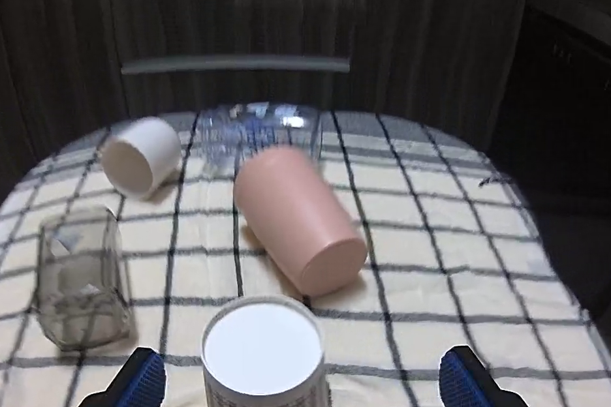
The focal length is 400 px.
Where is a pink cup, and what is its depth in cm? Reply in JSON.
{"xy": [294, 212], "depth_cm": 28.8}
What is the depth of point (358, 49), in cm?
88.4
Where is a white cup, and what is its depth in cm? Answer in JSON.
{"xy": [138, 159], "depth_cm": 35.3}
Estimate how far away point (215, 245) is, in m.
0.340
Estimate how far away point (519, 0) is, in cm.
72.6
